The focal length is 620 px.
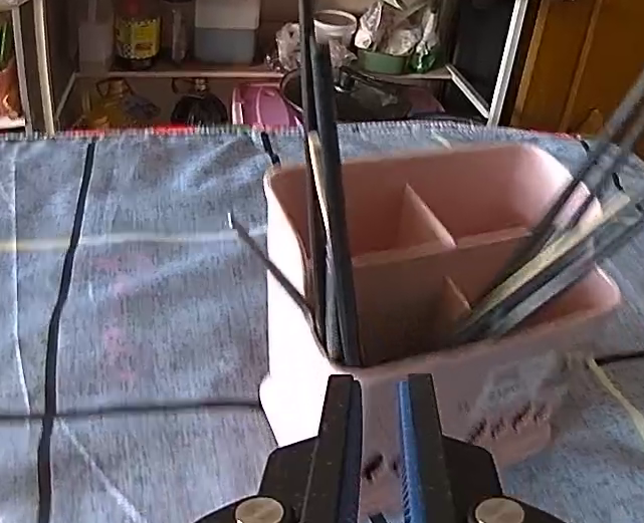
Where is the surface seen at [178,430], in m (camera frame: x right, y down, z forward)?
(-0.077, 0.089, 0.313)

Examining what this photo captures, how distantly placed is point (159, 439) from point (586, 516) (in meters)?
0.228

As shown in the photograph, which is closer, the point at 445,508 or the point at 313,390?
the point at 445,508

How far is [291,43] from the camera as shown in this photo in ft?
4.895

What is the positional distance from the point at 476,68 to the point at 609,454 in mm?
1371

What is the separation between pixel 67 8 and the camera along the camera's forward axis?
1.286 m

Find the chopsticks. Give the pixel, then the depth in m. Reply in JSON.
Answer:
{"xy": [552, 255], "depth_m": 0.220}

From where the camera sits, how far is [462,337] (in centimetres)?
24.7

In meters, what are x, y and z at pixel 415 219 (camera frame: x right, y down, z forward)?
(0.044, -0.020, 0.290)

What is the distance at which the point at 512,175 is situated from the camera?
1.009 feet

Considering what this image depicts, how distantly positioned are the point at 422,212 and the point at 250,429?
146mm

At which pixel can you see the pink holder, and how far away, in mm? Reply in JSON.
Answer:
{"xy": [446, 324], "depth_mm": 274}

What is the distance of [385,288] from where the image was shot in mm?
256

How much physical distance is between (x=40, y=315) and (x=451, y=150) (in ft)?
0.882

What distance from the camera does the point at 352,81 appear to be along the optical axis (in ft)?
4.493

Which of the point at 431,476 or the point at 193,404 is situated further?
the point at 193,404

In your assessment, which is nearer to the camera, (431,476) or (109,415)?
(431,476)

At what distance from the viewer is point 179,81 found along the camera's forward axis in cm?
155.2

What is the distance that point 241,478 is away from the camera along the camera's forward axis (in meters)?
0.298
